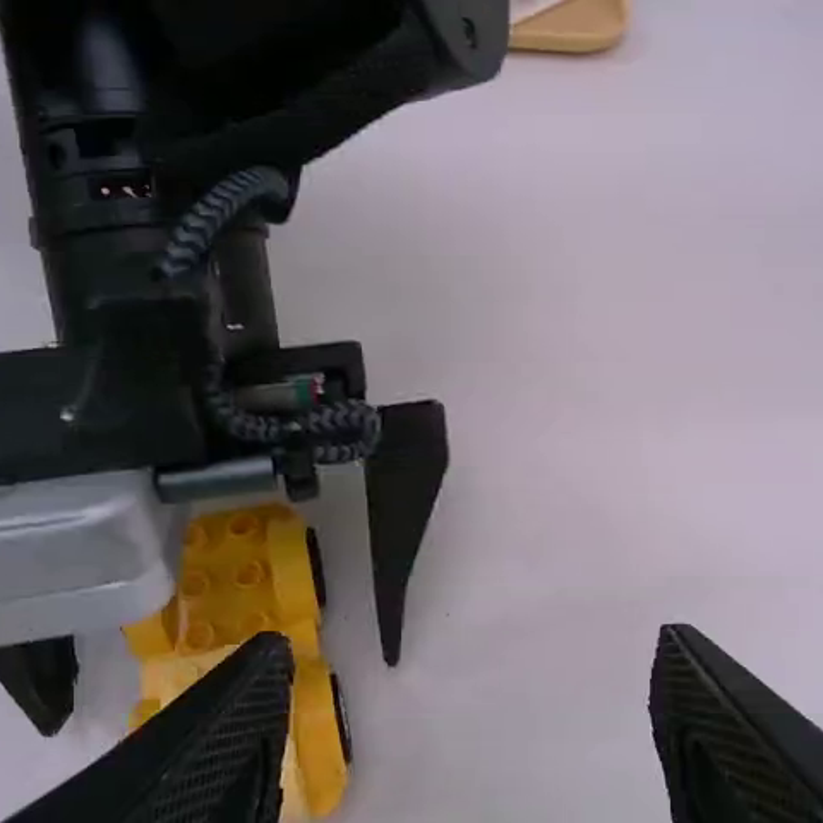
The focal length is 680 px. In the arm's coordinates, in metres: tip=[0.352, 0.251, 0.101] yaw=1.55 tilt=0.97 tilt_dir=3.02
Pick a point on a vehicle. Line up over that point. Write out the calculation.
Vehicle: at (239, 583)
Going straight down, the gripper lands at: (418, 739)
Error right in the picture ≈ -0.058 m
Error up in the picture ≈ 0.042 m
Picture right, in the arm's axes = (cos(yaw), sin(yaw)) = (cos(1.55), sin(1.55)) = (0.021, 1.000)
Picture up, in the arm's axes = (-sin(yaw), cos(yaw)) = (-1.000, 0.021)
Move = error right * picture right + error up * picture up = -0.058 * (0.021, 1.000) + 0.042 * (-1.000, 0.021) = (-0.043, -0.057) m
Goal = tip + move = (0.352, 0.251) + (-0.043, -0.057) = (0.309, 0.194) m
Distance to move = sqrt((-0.043)^2 + (-0.057)^2) = 0.071 m
Lined up before the move (within 0.02 m)? 0.071 >= 0.02, so no
